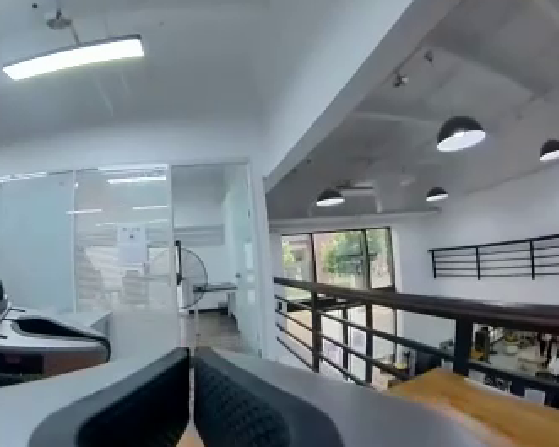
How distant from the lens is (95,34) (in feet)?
5.656

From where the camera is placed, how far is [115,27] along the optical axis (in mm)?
1752

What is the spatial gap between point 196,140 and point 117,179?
3.165ft

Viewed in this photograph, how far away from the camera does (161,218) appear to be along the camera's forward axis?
2.386 m

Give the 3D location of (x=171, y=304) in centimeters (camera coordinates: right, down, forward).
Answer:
(-103.2, 81.6, 229.1)

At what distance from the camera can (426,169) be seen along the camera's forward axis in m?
5.537

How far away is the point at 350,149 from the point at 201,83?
3208 millimetres

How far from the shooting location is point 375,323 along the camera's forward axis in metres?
6.314

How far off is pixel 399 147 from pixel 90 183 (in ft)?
17.396

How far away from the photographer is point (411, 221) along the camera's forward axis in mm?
6561

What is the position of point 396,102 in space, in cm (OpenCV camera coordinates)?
(179.8, -175.9, 370.5)

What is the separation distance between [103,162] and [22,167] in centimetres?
106.5

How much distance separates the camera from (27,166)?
193.4 cm

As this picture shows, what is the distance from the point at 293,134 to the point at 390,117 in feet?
9.093

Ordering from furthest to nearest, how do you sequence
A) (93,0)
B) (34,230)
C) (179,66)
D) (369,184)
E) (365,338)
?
1. (365,338)
2. (369,184)
3. (179,66)
4. (34,230)
5. (93,0)

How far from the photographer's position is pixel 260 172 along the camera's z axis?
9.052 feet

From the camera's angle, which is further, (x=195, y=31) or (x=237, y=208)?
(x=237, y=208)

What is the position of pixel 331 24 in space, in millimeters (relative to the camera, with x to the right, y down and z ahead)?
(381, -1168, 1369)

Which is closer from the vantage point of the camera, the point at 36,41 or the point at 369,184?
the point at 36,41

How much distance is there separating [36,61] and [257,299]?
2.878 m

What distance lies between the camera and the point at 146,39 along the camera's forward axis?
2.002 meters

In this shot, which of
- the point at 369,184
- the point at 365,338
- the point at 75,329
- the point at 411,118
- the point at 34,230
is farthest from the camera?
the point at 365,338

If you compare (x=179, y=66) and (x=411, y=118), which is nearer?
(x=179, y=66)
